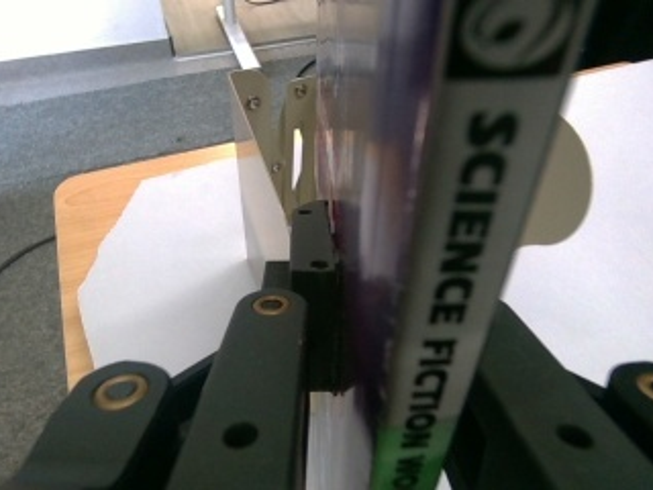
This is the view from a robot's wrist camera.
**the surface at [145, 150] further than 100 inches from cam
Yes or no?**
No

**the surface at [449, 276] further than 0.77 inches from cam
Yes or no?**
Yes

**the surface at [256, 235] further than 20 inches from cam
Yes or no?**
No

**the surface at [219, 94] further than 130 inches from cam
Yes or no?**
No

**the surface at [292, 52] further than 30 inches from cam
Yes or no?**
Yes

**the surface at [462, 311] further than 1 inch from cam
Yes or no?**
Yes

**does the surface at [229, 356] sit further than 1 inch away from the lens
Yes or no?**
Yes

